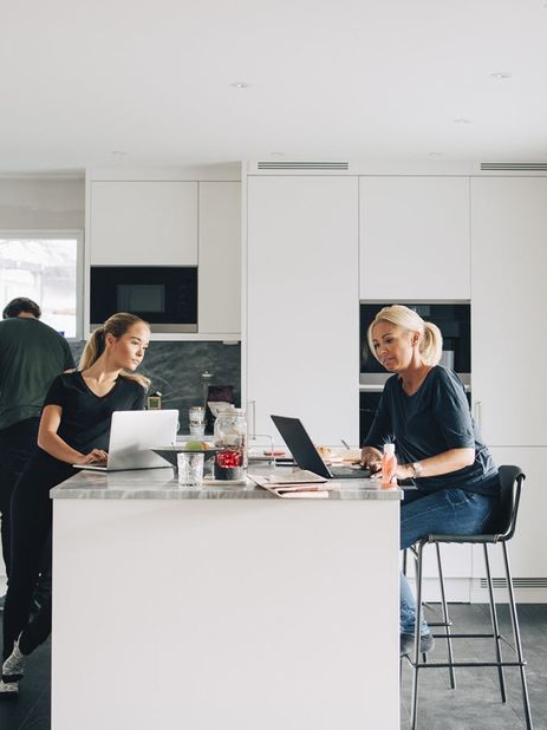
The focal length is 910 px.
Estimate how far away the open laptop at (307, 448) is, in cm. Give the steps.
Edges: (272, 415), (358, 478)
Physical size ≈ 36.0 cm
Apparent size = √((358 - 272)² + (478 - 415)²) = 107 px
Distance = focal length · physical size / apparent size = 910 · 36.0 / 107 = 306.2 cm
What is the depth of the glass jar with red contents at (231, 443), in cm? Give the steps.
Edges: (230, 405), (230, 481)
Physical size ≈ 24.5 cm
Apparent size = 481 - 405 = 76 px
Distance = focal length · physical size / apparent size = 910 · 24.5 / 76 = 293.4 cm
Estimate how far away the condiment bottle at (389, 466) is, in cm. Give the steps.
Edges: (388, 443), (388, 489)
Physical size ≈ 14.3 cm
Apparent size = 489 - 443 = 46 px
Distance = focal length · physical size / apparent size = 910 · 14.3 / 46 = 282.9 cm
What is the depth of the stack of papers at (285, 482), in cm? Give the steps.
Edges: (251, 481), (330, 481)
Physical size ≈ 24.2 cm
Apparent size = 330 - 251 = 79 px
Distance = focal length · physical size / apparent size = 910 · 24.2 / 79 = 278.8 cm
